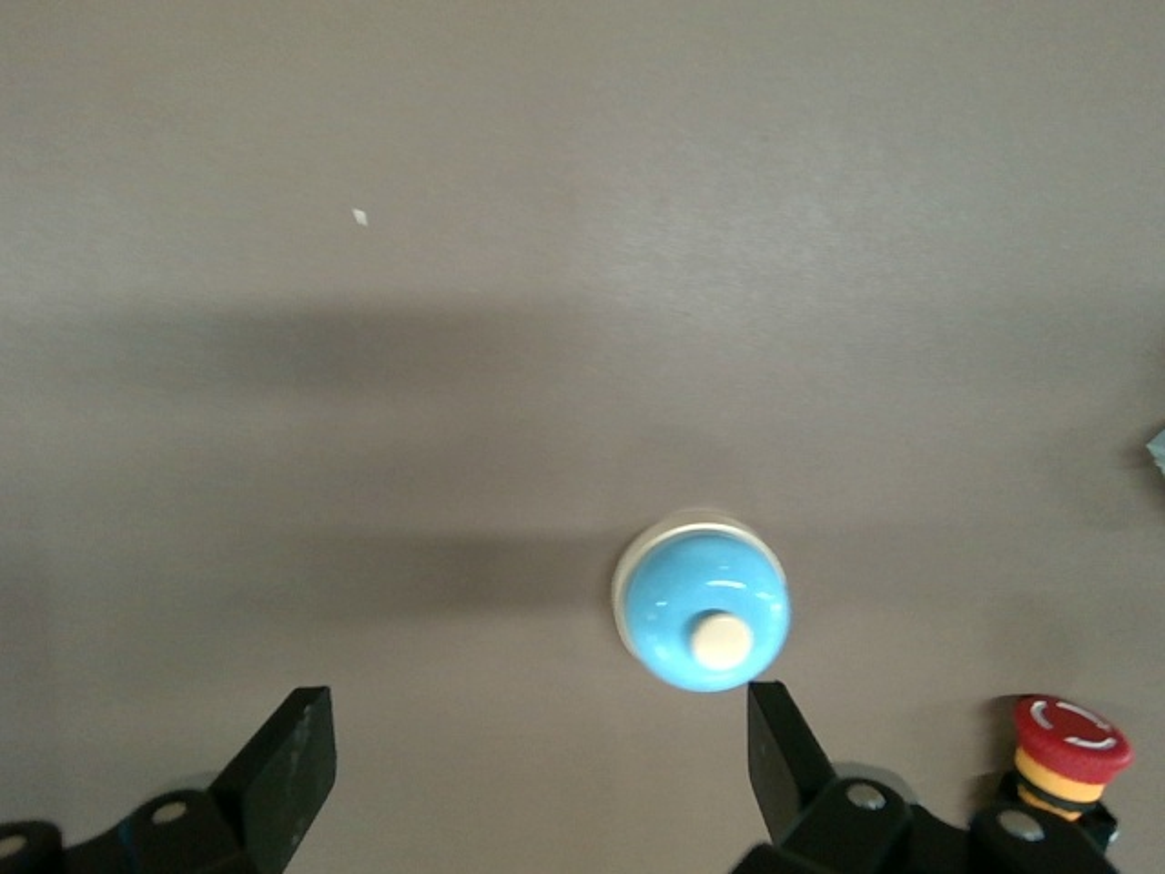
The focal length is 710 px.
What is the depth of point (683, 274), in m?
0.245
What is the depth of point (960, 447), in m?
0.261
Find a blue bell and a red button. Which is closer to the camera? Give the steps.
Blue bell: at (705, 607), depth ≈ 23.4 cm
Red button: at (1069, 751), depth ≈ 25.8 cm
Compare the depths: 23.4 < 25.8
Closer: blue bell
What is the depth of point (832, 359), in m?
0.253
